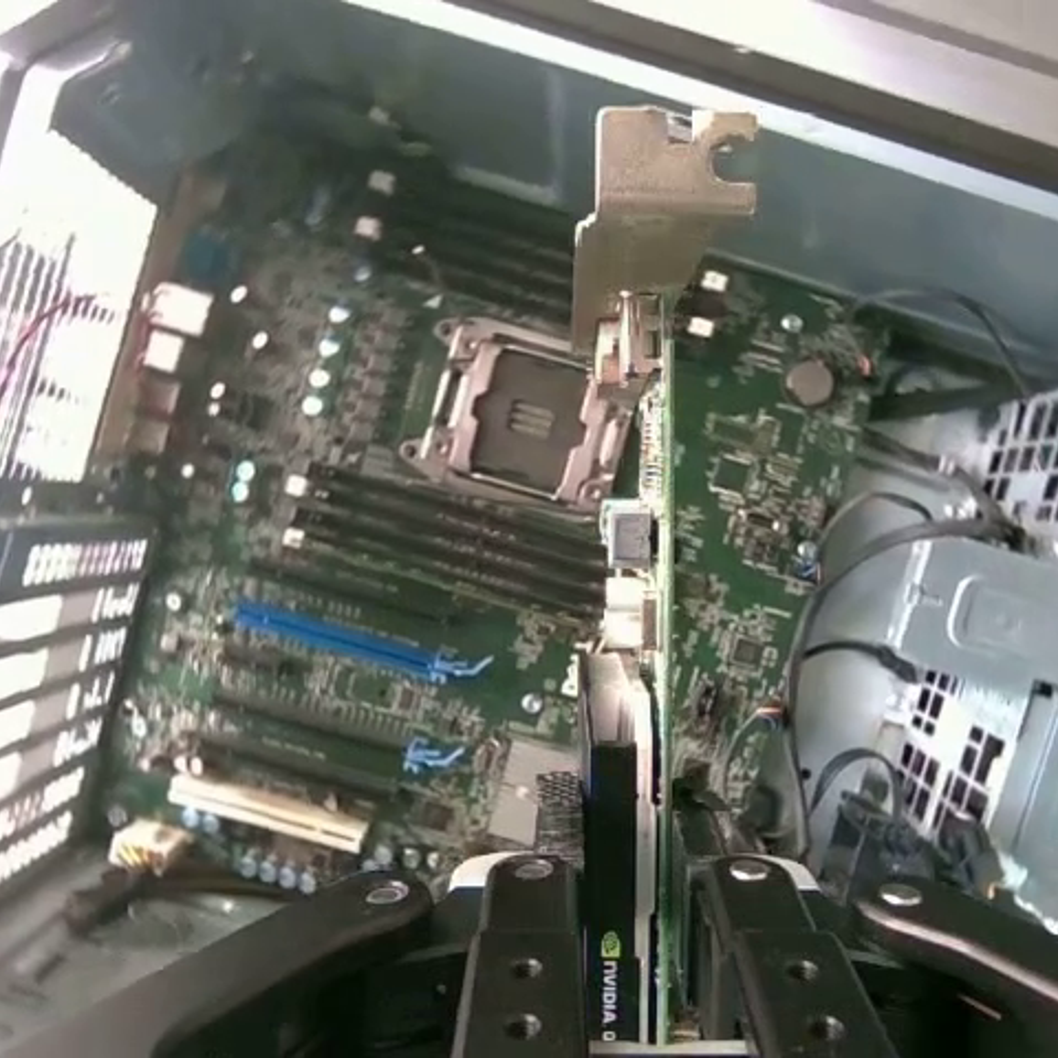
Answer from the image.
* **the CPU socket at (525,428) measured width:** 8.4cm
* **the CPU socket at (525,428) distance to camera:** 38.2cm
